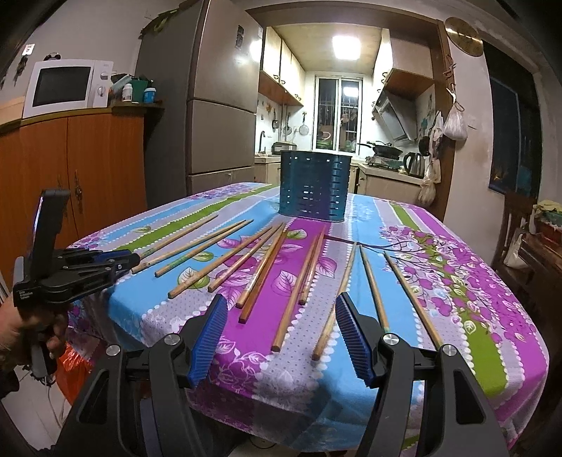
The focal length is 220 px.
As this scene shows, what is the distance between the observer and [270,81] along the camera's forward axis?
1.851m

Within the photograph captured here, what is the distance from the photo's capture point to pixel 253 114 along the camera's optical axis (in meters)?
1.174

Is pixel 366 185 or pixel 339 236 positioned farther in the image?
pixel 366 185

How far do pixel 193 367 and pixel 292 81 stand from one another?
3.079m

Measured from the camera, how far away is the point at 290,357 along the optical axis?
14.0 centimetres

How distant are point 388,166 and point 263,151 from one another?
1.572 m

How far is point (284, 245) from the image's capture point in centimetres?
32.5

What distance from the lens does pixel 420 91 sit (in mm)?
1337

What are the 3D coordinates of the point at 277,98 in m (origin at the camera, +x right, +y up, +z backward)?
(-0.031, 2.018, -2.641)

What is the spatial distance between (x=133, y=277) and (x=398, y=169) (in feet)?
7.174

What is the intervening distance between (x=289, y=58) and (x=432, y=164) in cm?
219.4

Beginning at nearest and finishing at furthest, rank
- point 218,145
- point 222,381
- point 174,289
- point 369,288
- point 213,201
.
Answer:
point 222,381
point 174,289
point 369,288
point 213,201
point 218,145

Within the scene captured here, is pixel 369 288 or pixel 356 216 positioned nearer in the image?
pixel 369 288

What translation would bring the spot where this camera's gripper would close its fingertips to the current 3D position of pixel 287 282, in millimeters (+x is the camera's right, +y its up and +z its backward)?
(8, -10, -105)

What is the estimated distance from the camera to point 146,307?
173mm

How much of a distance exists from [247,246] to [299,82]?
3229mm

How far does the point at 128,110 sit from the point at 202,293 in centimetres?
96.0

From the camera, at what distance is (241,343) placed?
0.492 ft

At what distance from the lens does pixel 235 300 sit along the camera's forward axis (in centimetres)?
20.0

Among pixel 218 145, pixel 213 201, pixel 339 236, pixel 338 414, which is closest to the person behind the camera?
pixel 338 414

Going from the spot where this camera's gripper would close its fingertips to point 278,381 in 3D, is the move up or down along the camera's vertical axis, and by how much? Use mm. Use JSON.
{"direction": "down", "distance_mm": 58}

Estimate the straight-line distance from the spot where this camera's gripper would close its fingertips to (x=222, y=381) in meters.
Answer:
0.085

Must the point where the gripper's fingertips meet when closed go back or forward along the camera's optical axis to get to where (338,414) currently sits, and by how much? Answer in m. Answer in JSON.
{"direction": "back", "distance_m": 0.019}

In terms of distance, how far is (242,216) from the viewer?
0.447 meters

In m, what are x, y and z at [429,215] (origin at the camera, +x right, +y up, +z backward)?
(0.492, 0.081, -0.590)

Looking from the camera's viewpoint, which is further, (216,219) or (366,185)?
(366,185)

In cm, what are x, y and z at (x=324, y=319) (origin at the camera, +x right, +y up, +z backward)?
(4.0, -7.0, -18.0)
